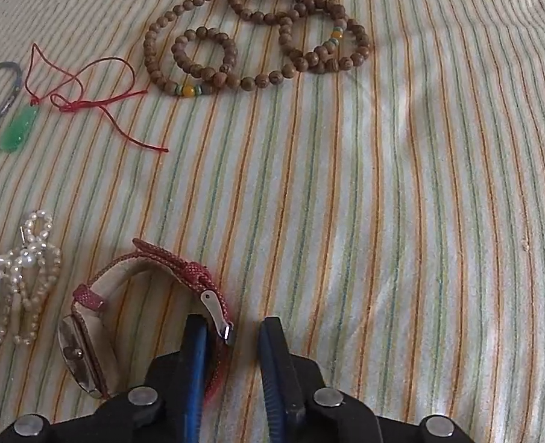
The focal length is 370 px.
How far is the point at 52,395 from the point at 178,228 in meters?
0.087

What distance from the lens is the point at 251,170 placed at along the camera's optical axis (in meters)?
0.149

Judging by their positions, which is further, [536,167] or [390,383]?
[536,167]

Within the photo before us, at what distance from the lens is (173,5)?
7.73 inches

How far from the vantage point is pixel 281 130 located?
0.157m

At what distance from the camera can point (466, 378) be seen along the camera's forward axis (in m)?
0.114

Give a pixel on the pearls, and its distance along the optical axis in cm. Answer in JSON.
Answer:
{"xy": [31, 267], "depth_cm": 13.8}

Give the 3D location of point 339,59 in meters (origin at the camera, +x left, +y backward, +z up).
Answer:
(-0.035, -0.171, 0.080)

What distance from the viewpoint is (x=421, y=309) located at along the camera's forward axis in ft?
0.412

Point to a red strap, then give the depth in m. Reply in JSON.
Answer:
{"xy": [92, 340], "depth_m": 0.111}

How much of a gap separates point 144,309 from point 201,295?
0.031 metres

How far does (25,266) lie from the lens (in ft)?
0.452

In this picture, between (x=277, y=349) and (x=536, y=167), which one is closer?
(x=277, y=349)

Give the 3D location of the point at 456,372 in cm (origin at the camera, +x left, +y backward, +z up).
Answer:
(-6.9, -11.6, -5.4)

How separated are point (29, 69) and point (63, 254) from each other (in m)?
0.140

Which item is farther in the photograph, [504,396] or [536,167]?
[536,167]

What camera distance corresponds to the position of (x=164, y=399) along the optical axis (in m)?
0.075

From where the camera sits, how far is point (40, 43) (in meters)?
0.198

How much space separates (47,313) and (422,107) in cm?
19.1
